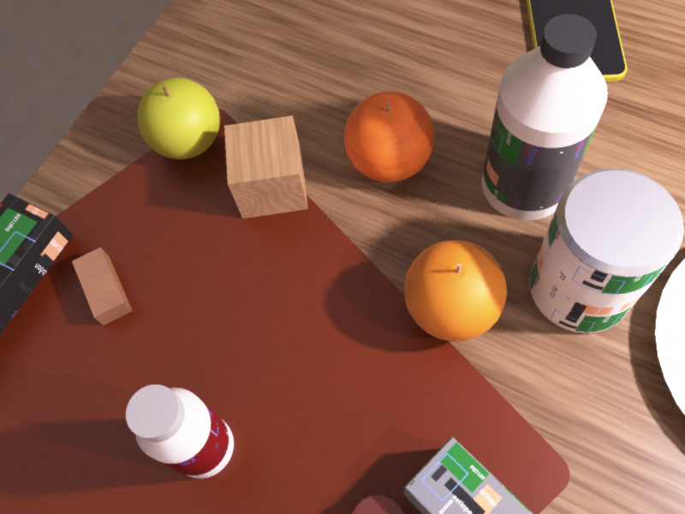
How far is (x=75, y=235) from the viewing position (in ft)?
1.86

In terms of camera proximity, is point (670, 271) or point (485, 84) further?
point (485, 84)

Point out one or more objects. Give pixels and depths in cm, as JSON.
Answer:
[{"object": "cube", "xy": [265, 167], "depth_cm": 51.8}, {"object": "can", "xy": [604, 248], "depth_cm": 40.9}, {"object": "bottle", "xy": [180, 430], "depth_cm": 39.8}, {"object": "block", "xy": [101, 286], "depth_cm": 52.7}]

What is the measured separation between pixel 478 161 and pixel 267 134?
0.570 ft

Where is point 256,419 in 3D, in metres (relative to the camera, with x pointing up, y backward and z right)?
(-0.115, -0.492, -0.061)

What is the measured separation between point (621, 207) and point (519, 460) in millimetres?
180

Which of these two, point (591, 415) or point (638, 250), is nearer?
point (638, 250)

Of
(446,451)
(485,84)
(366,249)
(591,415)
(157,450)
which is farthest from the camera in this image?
(485,84)

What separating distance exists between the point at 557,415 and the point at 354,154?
240 mm

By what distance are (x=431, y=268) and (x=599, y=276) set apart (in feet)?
0.35

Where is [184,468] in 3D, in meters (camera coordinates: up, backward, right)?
(-0.132, -0.435, -0.099)

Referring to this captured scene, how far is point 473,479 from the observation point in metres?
0.42

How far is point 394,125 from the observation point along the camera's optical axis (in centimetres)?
51.3

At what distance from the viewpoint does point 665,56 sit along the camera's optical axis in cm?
59.9

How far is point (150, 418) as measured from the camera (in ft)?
1.27

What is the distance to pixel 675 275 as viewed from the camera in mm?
496

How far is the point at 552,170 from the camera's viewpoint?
0.48 m

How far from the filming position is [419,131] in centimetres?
51.9
